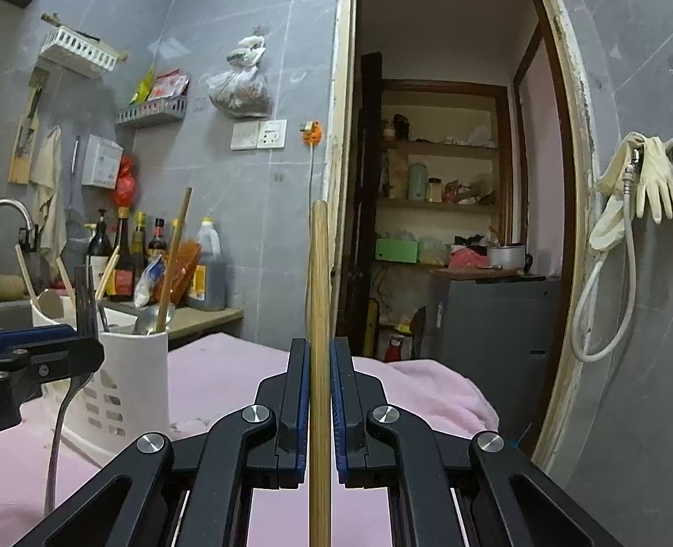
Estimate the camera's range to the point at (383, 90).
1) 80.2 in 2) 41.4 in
1
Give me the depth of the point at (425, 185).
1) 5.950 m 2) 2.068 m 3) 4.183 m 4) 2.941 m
2
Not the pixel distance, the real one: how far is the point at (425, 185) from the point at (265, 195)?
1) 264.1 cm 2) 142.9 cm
2
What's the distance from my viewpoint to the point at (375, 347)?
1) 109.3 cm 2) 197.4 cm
2
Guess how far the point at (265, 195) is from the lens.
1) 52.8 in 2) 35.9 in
2
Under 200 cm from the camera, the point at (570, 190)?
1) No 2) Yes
2
